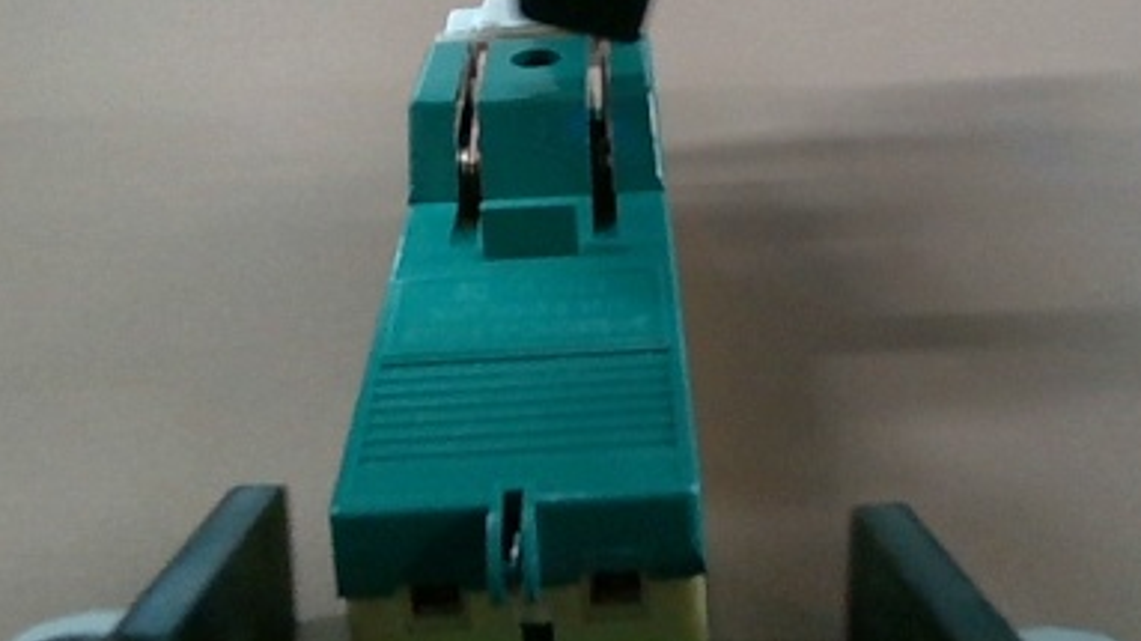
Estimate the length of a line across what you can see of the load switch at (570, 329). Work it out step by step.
True size ~ 4.3 cm
Edges: (376, 329), (683, 329)
Size in pixels = 683 - 376 = 307 px
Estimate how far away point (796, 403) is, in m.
0.189
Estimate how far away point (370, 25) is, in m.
0.354
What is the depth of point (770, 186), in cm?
25.6
